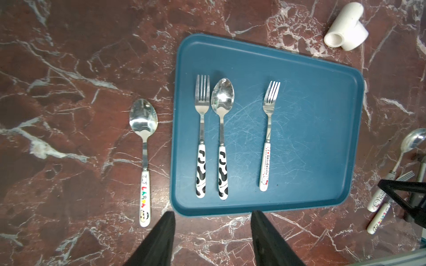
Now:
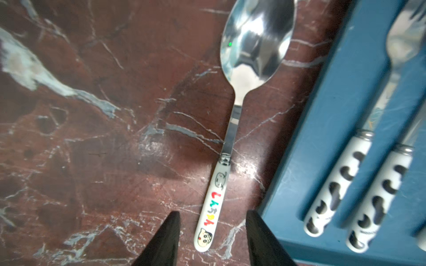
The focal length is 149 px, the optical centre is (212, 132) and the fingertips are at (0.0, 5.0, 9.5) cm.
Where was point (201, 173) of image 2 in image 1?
[136, 180]
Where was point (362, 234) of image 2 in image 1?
[221, 188]
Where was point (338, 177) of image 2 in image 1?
[197, 163]
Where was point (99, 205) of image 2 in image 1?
[80, 214]
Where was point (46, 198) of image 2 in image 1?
[46, 219]
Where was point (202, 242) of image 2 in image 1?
[143, 219]
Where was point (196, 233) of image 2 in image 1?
[139, 216]
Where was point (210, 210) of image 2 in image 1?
[142, 197]
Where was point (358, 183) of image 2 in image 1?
[214, 164]
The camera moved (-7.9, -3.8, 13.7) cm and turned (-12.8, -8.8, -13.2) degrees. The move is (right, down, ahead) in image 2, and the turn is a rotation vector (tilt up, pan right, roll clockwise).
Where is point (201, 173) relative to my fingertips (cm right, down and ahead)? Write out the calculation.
Match in image 1: (136, 180)
Lens distortion: small
With the camera's turn undone = (136, 180) rotated by (12.8, 8.8, 13.2) degrees = (160, 129)
Shift in y = 129 − 173 = -44 px
Pixels from centre = 129 − 132 = -3 px
Depth = (focal length × move down − pixels from centre × move ahead) / shift = (149 × (-3.8) − (-3) × 13.7) / (-44) = (-566.2 − (-41.1)) / (-44) = -525.1 / (-44) = 11.9 cm
Right of the camera ≈ -0.8 cm
Down from the camera ≈ 3.1 cm
From the fingertips = (right, down, depth) − fingertips = (-0.8, 3.1, 11.9) − (0.0, 5.0, 9.5) = (-0.8, -1.9, 2.4) cm
Would the fingertips close on that exact spot? no
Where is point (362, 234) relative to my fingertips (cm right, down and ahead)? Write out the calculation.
Match in image 1: (221, 188)
Lens distortion: small
With the camera's turn undone = (221, 188) rotated by (12.8, 8.8, 13.2) degrees = (234, 156)
Shift in x = 234 − 362 = -128 px
Pixels from centre = 234 − 212 = 22 px
Depth = (focal length × move right − pixels from centre × move ahead) / shift = (149 × (-7.9) − 22 × 13.7) / (-128) = (-1177.1 − 301.4) / (-128) = -1478.5 / (-128) = 11.6 cm
Right of the camera ≈ 11.7 cm
Down from the camera ≈ 7.5 cm
From the fingertips = (right, down, depth) − fingertips = (11.7, 7.5, 11.6) − (0.0, 5.0, 9.5) = (11.7, 2.5, 2.1) cm
Would the fingertips close on that exact spot? no
